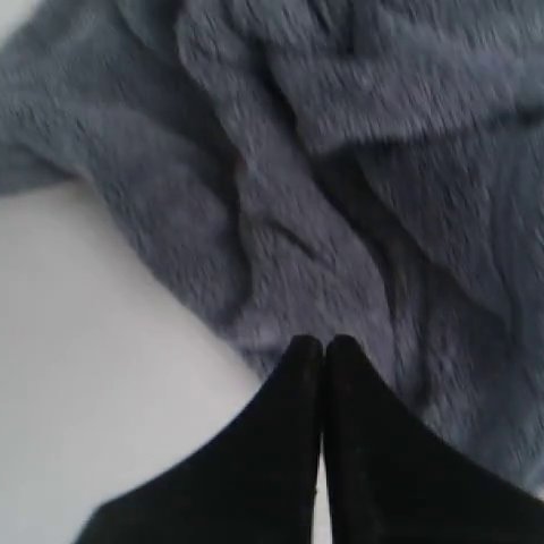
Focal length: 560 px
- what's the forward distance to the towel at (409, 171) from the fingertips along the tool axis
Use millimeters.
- The towel at (409, 171) lies ahead of the gripper tips, along the gripper axis, by 71 millimeters.
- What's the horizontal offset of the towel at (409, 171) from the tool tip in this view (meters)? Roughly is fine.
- Lining my fingers up with the towel at (409, 171) takes a sideways move of 0.03 meters right.
